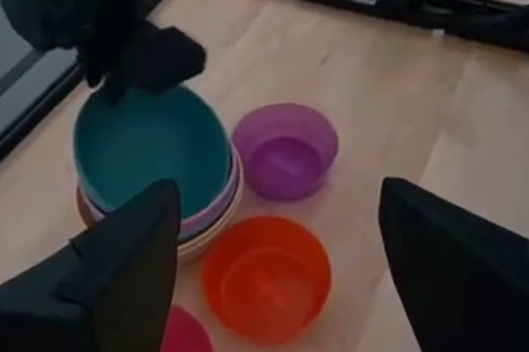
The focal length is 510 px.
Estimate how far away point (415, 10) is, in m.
0.72
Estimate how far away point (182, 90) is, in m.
0.49
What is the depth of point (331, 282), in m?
0.49
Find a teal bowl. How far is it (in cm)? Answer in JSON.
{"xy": [151, 137], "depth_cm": 50.0}
